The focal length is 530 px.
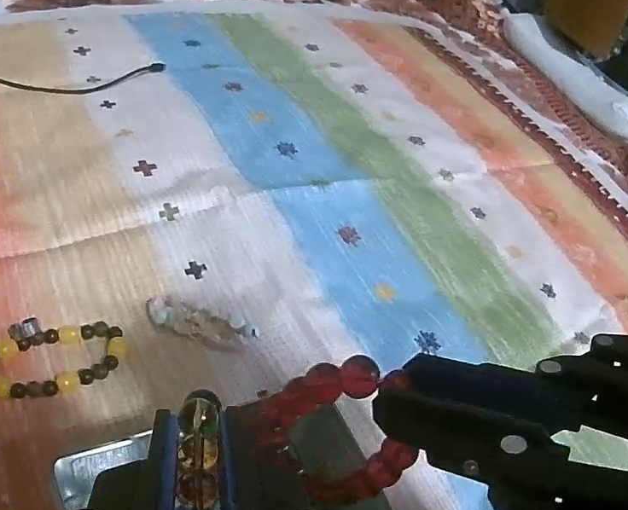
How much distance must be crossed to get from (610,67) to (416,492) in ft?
3.711

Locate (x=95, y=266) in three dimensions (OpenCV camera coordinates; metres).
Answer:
(-0.152, 0.007, 0.345)

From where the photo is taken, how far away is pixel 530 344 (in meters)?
0.437

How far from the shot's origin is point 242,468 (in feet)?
0.299

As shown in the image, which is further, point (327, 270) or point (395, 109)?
point (395, 109)

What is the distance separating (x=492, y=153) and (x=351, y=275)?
364 mm

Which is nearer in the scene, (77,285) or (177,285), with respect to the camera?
(77,285)

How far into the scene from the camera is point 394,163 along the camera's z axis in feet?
1.824

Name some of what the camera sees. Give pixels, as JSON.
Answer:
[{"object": "pale bracelet", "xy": [200, 323]}, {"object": "red bracelet", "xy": [324, 428]}, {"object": "yellow-and-dark bracelet", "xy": [51, 360]}]

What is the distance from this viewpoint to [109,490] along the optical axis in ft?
0.268

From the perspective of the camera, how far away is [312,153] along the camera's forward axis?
515 millimetres

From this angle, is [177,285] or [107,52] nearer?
[177,285]

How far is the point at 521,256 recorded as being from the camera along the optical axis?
20.77 inches

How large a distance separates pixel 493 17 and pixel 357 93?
2.212ft

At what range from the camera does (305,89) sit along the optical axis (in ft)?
2.001

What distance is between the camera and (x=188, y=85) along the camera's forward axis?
1.770 feet

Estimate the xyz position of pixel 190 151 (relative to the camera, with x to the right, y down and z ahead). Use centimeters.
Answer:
(-10.9, -9.5, 46.0)

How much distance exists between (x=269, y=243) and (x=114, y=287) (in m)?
0.126
